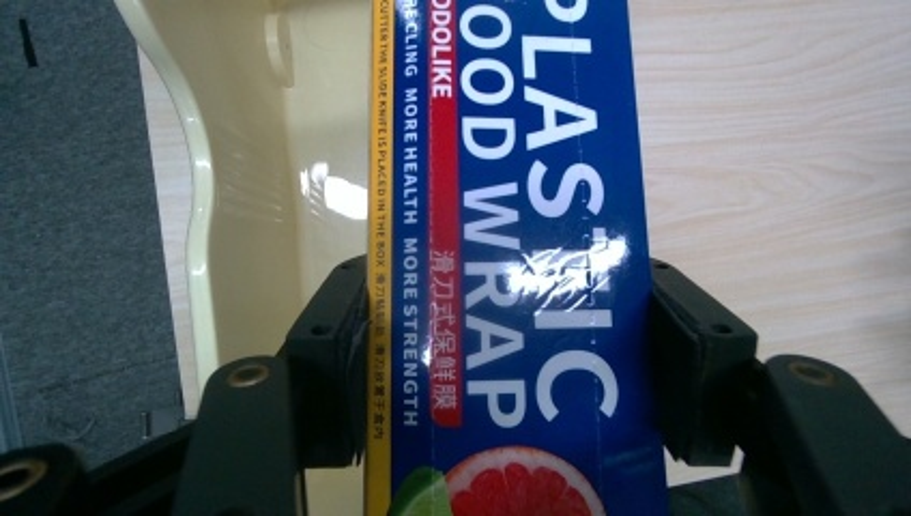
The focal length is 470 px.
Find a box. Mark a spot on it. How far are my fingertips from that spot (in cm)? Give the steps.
Where the fingertips would meet: at (495, 289), depth ≈ 11.4 cm
Box: at (510, 433), depth ≈ 8.1 cm
Ahead = object depth - fingertip depth = 8.1 - 11.4 = -3.3 cm
Right of the fingertips ≈ 0.0 cm
Down from the fingertips ≈ 2.3 cm
Straight-line distance = √(ahead² + right² + down²) = √((-3.3)² + 0.0² + 2.3²) = 4.0 cm
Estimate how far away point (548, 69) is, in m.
0.095
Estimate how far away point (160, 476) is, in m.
0.064
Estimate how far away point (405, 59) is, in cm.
9.3
